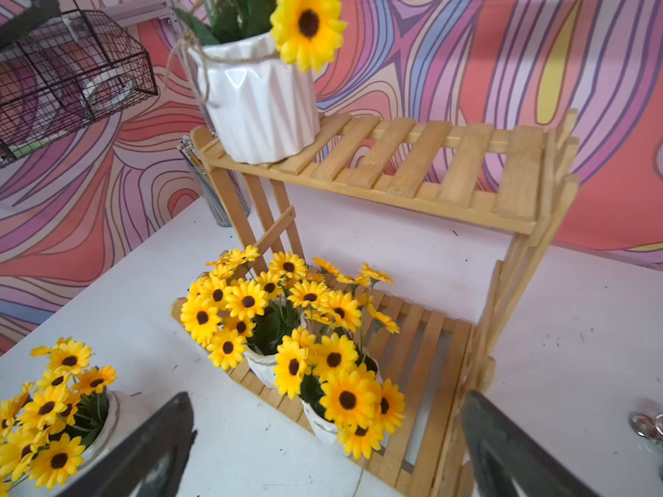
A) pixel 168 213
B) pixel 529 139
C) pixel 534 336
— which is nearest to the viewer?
pixel 529 139

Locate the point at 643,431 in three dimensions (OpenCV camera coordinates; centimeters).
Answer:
(33.8, 18.5, 30.3)

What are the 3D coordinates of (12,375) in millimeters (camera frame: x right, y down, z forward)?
(-533, 197, 460)

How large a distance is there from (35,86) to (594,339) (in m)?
0.946

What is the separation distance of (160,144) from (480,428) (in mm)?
826

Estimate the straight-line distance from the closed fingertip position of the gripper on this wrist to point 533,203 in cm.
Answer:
15.1

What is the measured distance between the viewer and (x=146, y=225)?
71.9 cm

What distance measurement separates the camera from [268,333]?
33.0 cm

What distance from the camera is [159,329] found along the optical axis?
482mm

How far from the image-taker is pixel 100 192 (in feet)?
2.023

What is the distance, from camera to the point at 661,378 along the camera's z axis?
34.0cm

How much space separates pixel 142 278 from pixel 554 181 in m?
0.670

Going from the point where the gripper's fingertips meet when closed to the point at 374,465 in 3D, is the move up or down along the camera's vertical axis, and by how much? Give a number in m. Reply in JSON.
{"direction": "down", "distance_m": 0.172}

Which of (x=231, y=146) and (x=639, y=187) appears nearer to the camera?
(x=231, y=146)

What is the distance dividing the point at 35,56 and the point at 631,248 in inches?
40.85

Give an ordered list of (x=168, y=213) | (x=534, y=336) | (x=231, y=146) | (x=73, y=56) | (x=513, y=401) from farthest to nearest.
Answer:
(x=168, y=213)
(x=73, y=56)
(x=534, y=336)
(x=513, y=401)
(x=231, y=146)

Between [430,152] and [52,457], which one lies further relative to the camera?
[52,457]

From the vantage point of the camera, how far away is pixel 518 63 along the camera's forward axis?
40.6cm

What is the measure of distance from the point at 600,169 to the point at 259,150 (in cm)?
51.4

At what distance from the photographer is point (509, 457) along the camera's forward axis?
0.245 feet

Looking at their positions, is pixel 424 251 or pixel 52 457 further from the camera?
pixel 424 251

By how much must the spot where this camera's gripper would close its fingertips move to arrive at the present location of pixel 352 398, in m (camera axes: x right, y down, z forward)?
(0.014, 0.050, 0.106)

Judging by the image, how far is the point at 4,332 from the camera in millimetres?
540

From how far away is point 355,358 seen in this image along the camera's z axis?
0.224 m

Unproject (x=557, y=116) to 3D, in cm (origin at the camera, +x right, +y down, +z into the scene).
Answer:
(34.0, -18.6, 41.9)

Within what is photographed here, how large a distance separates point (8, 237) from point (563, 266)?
98.1cm

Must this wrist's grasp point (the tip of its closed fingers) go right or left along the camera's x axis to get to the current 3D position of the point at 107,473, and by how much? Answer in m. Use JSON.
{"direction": "left", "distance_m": 0.049}
